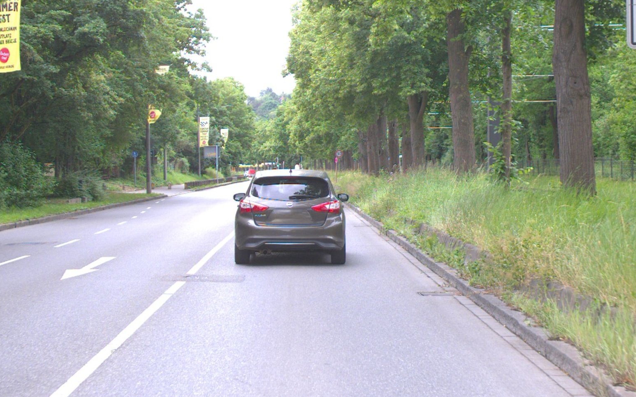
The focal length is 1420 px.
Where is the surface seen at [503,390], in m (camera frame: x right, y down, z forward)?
(1.28, 1.31, 9.74)

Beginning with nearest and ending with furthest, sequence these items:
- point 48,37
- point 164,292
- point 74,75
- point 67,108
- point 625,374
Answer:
point 625,374, point 164,292, point 48,37, point 74,75, point 67,108

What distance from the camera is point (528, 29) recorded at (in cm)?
3266

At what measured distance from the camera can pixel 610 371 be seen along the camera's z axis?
9364 mm

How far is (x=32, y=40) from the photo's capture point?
40.1 metres

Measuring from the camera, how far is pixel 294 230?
2134 centimetres

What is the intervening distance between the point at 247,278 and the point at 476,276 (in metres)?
3.26

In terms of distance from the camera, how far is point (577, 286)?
13579mm

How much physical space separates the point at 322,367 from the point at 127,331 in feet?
9.33

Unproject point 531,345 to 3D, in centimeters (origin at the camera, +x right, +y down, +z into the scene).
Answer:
(186, 126, 1231)

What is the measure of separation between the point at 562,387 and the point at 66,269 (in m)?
12.4

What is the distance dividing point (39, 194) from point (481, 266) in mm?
35472

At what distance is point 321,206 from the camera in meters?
21.5

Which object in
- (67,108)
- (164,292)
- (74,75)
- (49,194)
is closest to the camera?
(164,292)

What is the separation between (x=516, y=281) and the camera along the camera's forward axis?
14799mm

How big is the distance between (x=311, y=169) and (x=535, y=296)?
8.28 m

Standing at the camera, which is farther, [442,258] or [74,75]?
[74,75]

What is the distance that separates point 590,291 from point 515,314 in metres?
1.76

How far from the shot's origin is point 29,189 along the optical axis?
45.0 m

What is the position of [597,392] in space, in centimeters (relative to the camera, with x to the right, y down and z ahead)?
(189, 130, 957)

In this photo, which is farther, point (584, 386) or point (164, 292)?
point (164, 292)

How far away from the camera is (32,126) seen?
6169cm

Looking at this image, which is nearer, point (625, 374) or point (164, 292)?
point (625, 374)
